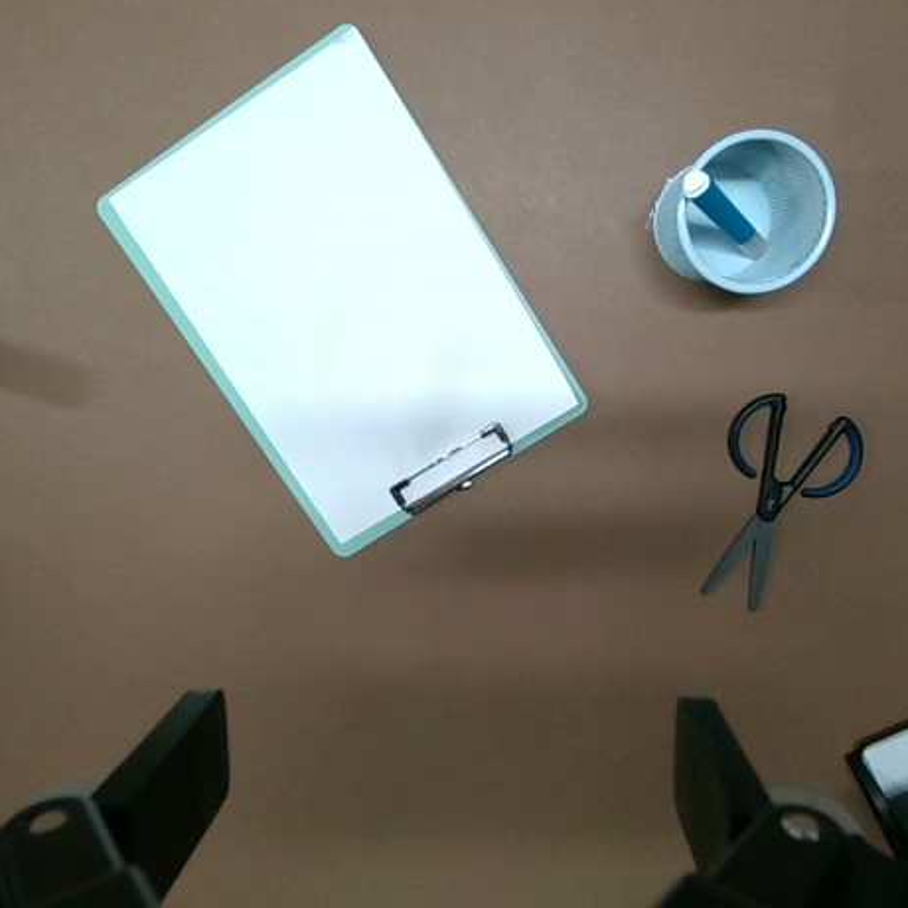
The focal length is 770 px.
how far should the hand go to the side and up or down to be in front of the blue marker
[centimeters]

You'd go 12 cm to the right and 16 cm up.

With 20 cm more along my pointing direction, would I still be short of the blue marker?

Yes.

